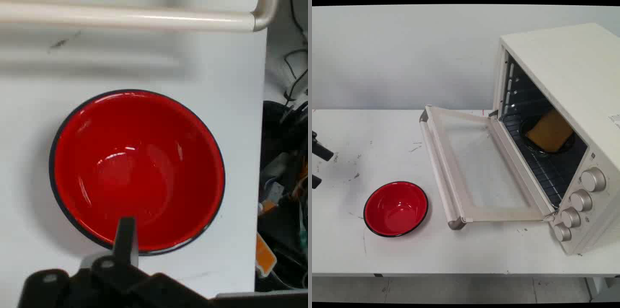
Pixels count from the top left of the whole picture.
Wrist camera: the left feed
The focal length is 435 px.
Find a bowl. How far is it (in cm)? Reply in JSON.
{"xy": [138, 171], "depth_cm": 42.7}
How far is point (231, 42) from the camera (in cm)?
52.4
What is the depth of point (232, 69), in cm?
51.0
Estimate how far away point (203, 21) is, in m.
0.368
